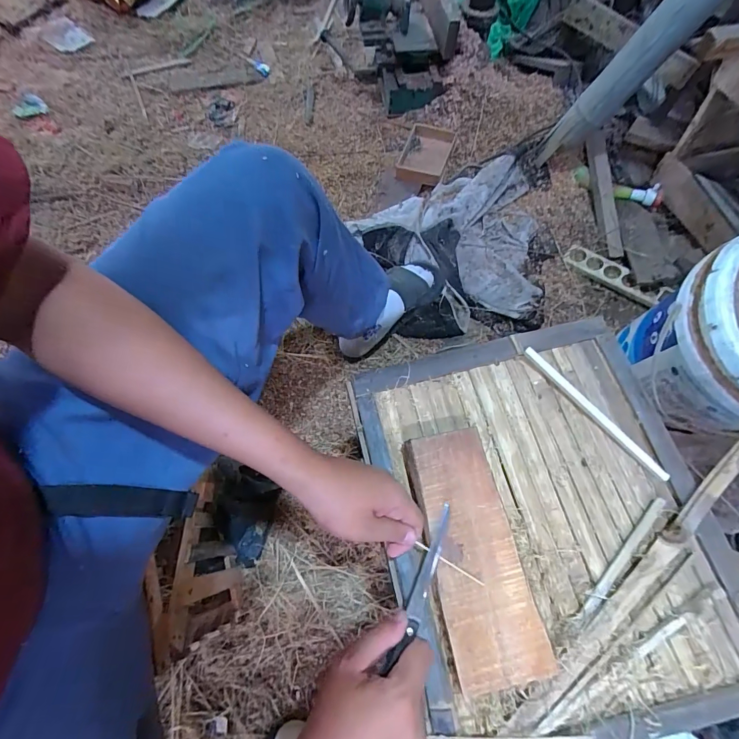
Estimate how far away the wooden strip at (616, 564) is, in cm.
39.8
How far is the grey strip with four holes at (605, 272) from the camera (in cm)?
92.5
